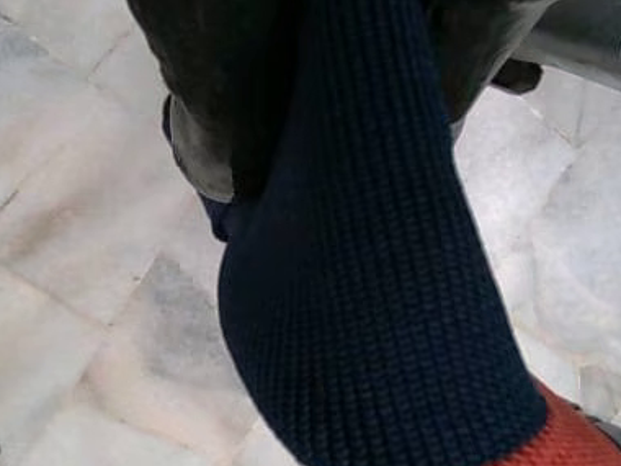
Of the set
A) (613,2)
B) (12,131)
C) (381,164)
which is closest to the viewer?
(381,164)

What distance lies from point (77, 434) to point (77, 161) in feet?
1.267

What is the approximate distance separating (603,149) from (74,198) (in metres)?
0.679

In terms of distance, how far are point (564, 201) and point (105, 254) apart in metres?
0.601

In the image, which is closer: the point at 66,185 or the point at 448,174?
the point at 448,174

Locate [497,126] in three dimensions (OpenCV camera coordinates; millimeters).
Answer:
(236, -135, 841)

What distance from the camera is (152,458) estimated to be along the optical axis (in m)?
0.935

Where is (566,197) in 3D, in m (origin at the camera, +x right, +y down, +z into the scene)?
(0.332, -0.048, 0.873)

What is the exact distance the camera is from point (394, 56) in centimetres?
5.6

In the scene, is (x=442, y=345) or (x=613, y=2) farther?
(x=613, y=2)

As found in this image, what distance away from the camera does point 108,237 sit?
0.842 meters

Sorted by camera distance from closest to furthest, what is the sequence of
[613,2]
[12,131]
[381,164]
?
1. [381,164]
2. [613,2]
3. [12,131]

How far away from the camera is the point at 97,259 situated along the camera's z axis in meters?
0.849

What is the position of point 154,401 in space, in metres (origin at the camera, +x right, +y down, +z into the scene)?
(-0.215, 0.230, 0.911)

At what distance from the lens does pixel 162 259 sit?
0.855 meters

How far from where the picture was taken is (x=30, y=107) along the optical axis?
78.6 cm

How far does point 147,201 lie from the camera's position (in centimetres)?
83.2

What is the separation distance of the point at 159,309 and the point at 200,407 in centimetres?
15.4

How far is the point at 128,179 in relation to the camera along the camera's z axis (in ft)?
2.694

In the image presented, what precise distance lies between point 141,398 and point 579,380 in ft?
1.991

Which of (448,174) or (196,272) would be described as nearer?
(448,174)

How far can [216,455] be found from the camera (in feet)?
3.080

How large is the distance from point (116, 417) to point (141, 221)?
28.5cm
